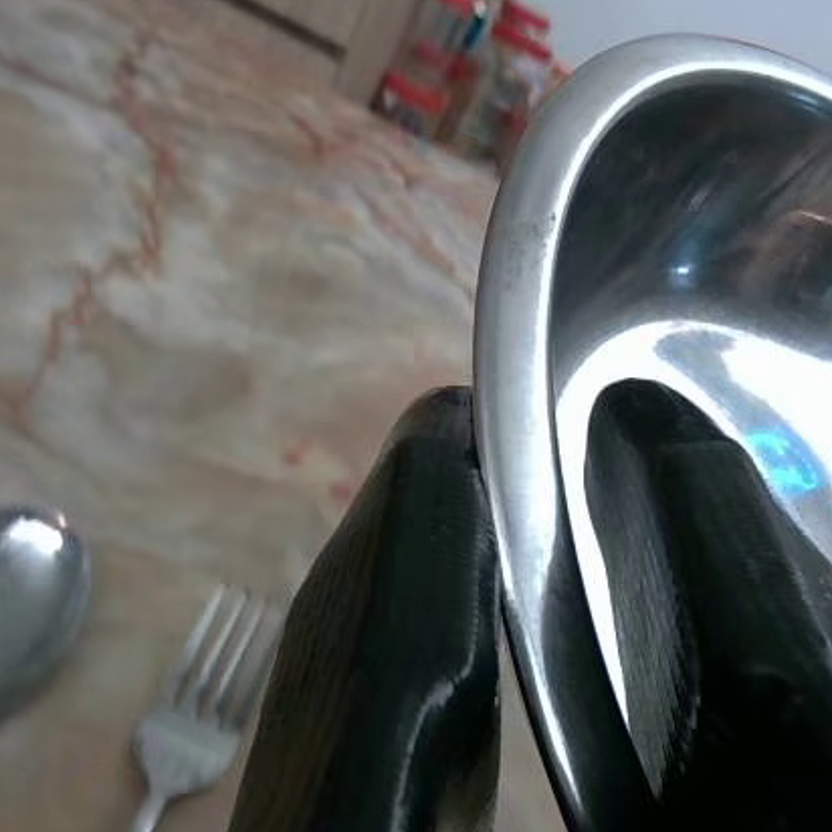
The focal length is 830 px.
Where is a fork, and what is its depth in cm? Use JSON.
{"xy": [188, 740], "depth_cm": 19.5}
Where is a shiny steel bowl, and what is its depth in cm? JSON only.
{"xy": [723, 231], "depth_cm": 15.6}
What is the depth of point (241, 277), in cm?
40.6
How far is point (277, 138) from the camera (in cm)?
62.3
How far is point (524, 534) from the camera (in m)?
0.073
